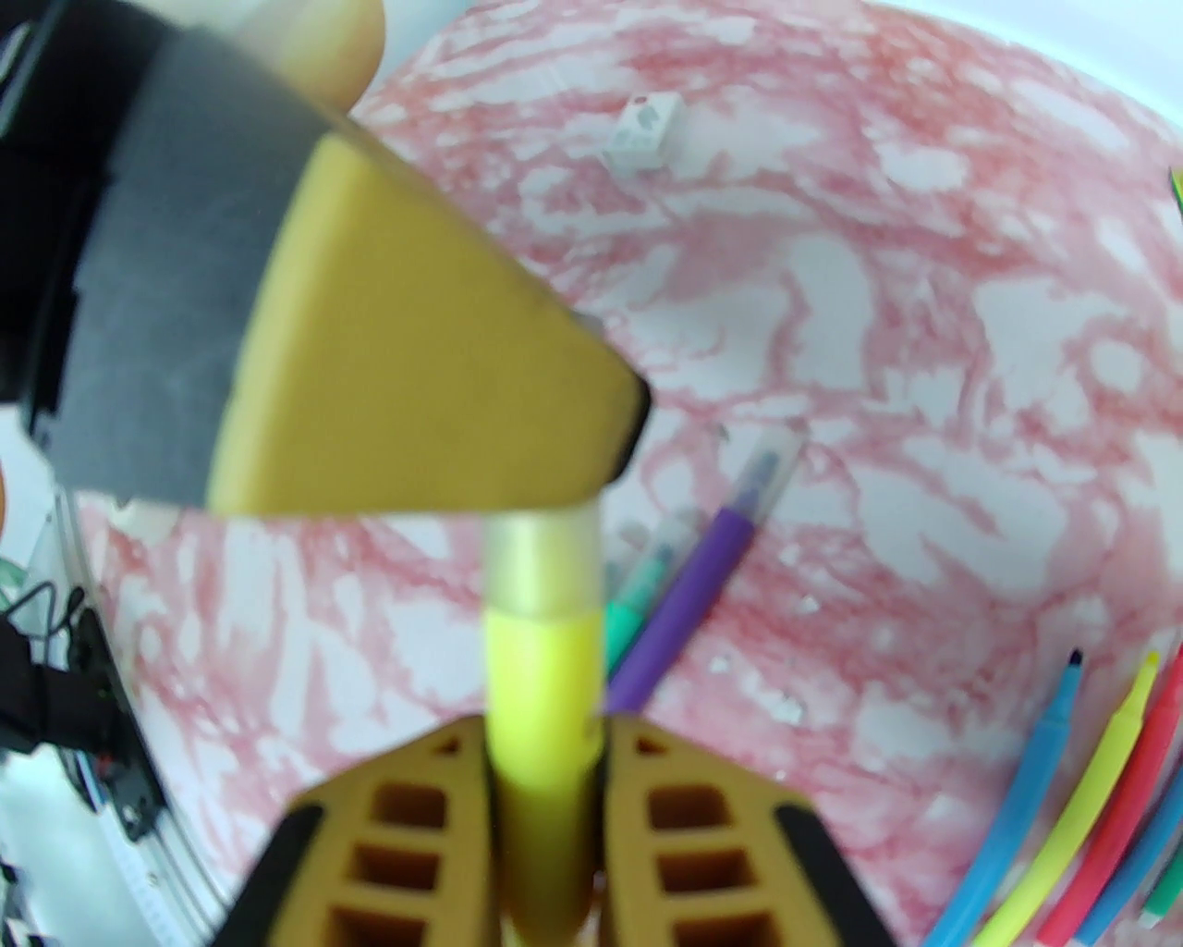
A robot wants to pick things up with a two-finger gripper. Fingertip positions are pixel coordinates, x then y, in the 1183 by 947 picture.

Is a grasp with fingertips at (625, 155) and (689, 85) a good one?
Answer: No

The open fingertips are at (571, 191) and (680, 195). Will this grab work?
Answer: No

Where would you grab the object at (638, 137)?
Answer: [[579, 151], [722, 126]]

